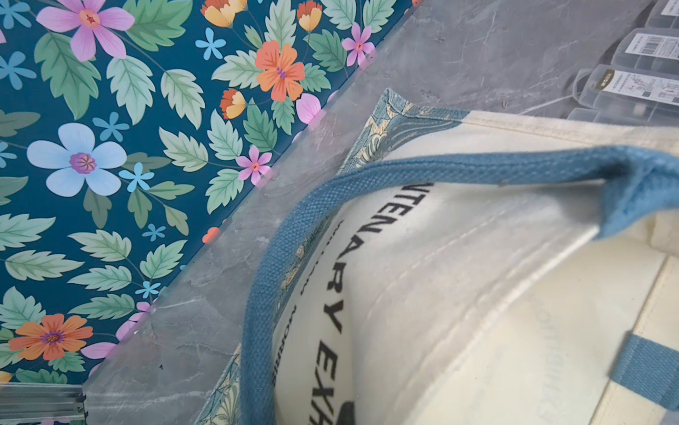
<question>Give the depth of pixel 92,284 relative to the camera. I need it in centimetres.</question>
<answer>about 48.9 cm</answer>
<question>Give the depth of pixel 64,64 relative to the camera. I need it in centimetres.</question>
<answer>about 36.9 cm</answer>
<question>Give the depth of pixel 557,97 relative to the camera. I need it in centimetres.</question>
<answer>about 33.9 cm</answer>
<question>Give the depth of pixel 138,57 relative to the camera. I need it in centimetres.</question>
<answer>about 39.6 cm</answer>
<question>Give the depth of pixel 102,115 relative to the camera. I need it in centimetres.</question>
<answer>about 40.5 cm</answer>
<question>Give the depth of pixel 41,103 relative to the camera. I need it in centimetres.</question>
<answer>about 37.5 cm</answer>
